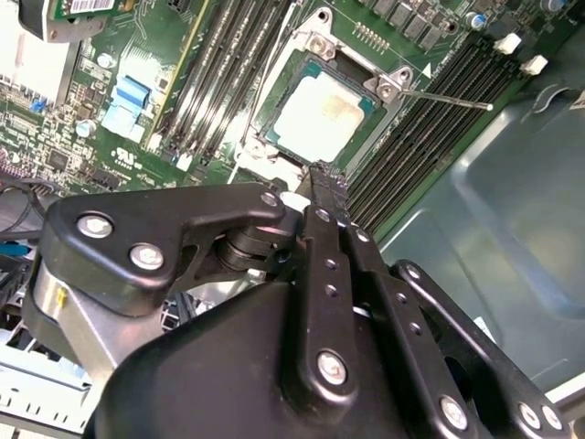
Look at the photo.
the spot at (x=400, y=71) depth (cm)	20.3
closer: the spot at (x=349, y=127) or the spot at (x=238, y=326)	spot at (x=238, y=326)
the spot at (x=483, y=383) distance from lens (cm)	8.9
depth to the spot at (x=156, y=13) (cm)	19.0
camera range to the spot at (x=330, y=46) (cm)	19.3
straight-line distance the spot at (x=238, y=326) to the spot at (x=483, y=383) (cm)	6.5
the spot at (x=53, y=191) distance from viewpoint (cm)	25.1
